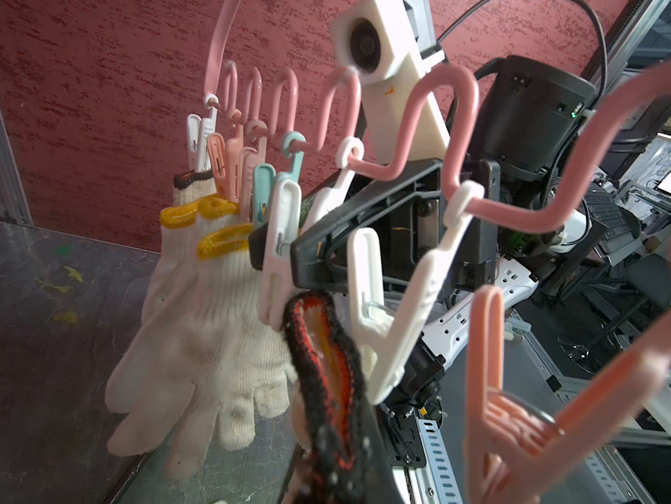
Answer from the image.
For the spot at (x=537, y=345) and the spot at (x=32, y=62), which is farther from the camera?
=> spot at (x=537, y=345)
the spot at (x=82, y=421) further than 7 inches from cam
Reply YES or NO.
=> YES.
Which lies at the greater depth: the spot at (x=439, y=342) or the spot at (x=152, y=85)?
=> spot at (x=152, y=85)
what depth is the spot at (x=248, y=436) at
[inches] Digits only.
=> 8.1
Work out how far the spot at (x=400, y=366) is from the camera's viewpoint. [inches] Digits only.
=> 3.5
Give me the direct distance from the spot at (x=82, y=421) to the spot at (x=248, y=436). [inches] Digits only.
=> 12.3
